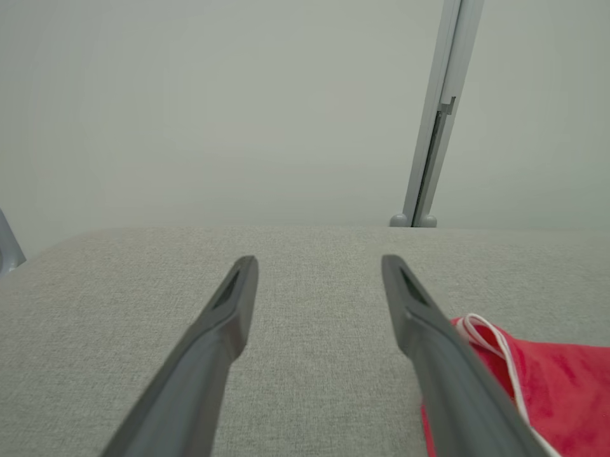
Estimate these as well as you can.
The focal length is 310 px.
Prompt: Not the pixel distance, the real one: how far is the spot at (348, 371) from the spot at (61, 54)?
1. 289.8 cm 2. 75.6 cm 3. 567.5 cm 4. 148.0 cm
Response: 2. 75.6 cm

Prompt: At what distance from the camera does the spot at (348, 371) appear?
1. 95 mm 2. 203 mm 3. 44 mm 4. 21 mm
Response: 2. 203 mm

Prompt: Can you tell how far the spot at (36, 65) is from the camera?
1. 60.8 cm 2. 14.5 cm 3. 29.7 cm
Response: 1. 60.8 cm

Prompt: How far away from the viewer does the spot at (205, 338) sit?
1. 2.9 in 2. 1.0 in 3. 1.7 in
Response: 1. 2.9 in

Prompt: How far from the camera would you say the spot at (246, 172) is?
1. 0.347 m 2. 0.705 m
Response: 2. 0.705 m

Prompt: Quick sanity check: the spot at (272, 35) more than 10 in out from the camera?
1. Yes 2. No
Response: 1. Yes

